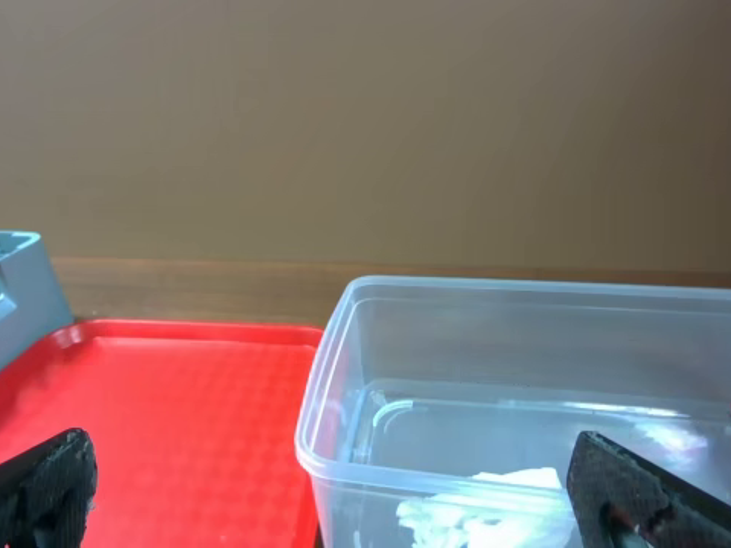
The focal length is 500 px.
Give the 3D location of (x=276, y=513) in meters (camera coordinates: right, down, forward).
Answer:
(-0.053, 0.143, 0.291)

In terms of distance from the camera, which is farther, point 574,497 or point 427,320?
point 427,320

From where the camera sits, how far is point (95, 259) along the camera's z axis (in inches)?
26.12

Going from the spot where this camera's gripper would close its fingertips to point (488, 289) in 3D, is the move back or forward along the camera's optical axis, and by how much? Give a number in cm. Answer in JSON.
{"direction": "forward", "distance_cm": 24.4}

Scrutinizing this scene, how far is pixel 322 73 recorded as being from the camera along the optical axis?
0.542 meters

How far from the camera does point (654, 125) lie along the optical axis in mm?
529

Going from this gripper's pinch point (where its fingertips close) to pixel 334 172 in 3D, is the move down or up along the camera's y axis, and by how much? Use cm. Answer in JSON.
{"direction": "up", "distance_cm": 15.5}

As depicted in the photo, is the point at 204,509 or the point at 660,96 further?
the point at 660,96

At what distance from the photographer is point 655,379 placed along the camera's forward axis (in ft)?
1.152

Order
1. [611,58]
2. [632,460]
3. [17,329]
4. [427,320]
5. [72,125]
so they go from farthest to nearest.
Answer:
[72,125] > [611,58] > [17,329] > [427,320] > [632,460]

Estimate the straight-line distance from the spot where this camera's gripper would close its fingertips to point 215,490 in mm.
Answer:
251

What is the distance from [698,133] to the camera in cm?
52.8

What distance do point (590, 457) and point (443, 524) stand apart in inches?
6.04

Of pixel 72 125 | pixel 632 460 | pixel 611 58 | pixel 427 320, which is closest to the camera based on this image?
pixel 632 460

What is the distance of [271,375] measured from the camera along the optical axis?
1.356ft

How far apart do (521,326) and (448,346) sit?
5.2 centimetres

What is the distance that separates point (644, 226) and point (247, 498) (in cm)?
51.2

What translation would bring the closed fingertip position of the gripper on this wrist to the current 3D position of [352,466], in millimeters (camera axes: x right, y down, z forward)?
(1, 49, 119)

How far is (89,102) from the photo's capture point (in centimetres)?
58.4

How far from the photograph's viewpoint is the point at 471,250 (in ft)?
2.003

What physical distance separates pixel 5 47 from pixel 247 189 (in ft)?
1.109

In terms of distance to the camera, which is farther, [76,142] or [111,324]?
[76,142]

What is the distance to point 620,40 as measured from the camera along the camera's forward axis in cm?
50.0

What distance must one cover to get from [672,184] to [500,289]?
34.0 cm

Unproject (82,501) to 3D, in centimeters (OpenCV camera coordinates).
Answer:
(-5.2, 4.2, 8.7)

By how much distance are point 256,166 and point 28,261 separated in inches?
10.53

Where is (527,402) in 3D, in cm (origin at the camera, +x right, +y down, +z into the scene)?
(11.8, 9.4, 37.0)
